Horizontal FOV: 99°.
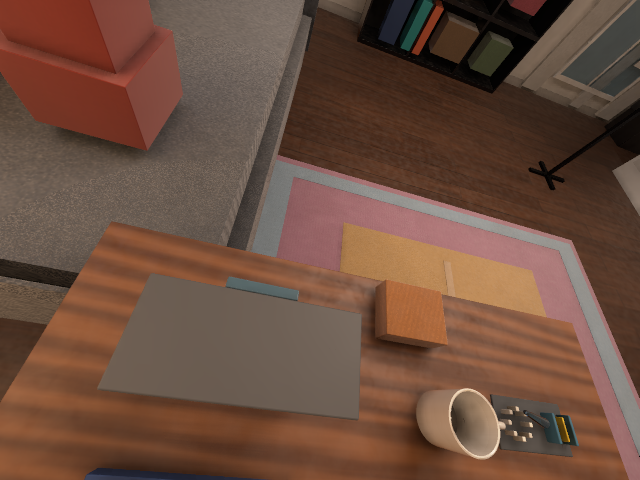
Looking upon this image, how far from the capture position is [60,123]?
2.203 ft

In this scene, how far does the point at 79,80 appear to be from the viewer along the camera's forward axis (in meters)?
0.57

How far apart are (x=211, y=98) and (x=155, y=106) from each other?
275 millimetres

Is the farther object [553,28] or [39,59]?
[553,28]

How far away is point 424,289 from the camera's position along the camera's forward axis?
57.0 cm

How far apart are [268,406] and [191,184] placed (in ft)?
2.22

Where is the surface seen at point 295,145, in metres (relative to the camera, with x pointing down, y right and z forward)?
(-0.655, -0.170, 1.882)

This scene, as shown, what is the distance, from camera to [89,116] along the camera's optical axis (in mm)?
644

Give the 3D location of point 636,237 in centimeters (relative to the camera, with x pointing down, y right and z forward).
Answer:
(-2.3, 296.0, 253.9)

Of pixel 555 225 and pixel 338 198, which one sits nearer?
pixel 338 198

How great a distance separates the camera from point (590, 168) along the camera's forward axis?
2.96m

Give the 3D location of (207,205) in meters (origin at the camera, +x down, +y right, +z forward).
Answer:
(-0.094, -0.306, 0.738)

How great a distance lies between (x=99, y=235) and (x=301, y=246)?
96.1 centimetres

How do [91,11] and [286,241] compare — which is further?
[286,241]

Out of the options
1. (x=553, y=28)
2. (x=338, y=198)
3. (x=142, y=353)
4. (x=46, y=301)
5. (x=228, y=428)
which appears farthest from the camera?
(x=553, y=28)

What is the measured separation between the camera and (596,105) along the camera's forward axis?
3.59 meters

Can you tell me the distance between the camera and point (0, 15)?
50.5cm

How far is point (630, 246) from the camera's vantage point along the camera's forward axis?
2.44m

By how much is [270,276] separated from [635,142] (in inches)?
201.09

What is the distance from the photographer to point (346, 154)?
198.2 centimetres

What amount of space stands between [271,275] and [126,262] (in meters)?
0.26

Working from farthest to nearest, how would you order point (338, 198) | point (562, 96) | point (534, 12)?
point (562, 96), point (534, 12), point (338, 198)

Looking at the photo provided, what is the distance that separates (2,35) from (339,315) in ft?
2.83
